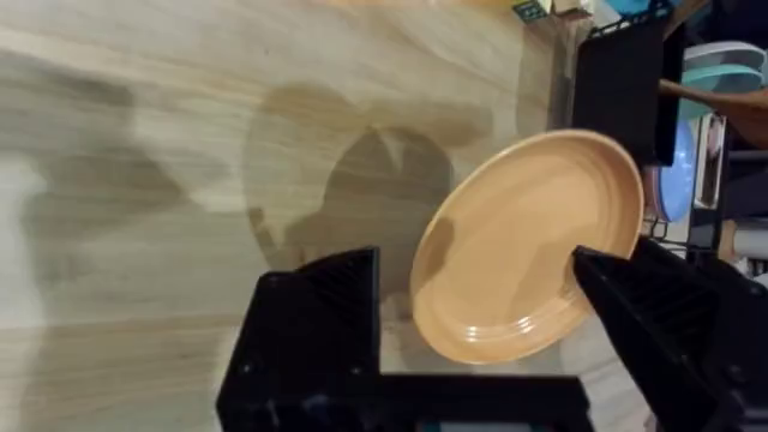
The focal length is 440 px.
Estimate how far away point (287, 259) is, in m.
0.323
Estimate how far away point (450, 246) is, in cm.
27.5
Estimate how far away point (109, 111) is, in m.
0.244
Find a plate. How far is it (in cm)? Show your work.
Position in the image: (528, 246)
Edge pixels: (445, 356), (604, 135)
Size in the image = sqrt((604 - 445)^2 + (356 - 135)^2) = 272 px
Real size: about 17.0 cm
Depth = focal length * real size / size in the image = 440 * 17.0 / 272 = 27.5 cm
